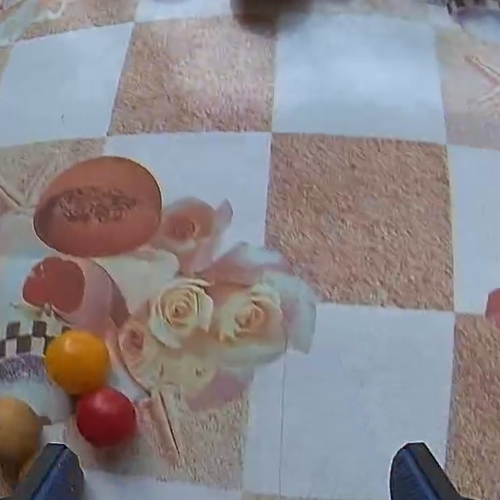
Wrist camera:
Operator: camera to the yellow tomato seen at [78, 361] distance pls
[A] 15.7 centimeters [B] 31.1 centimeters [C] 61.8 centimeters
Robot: A
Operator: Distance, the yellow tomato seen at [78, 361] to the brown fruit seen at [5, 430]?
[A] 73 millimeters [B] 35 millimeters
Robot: B
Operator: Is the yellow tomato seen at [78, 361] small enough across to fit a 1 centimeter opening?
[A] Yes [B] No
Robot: B
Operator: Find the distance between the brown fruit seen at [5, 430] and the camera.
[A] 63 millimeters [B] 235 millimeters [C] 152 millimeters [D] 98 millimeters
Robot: C
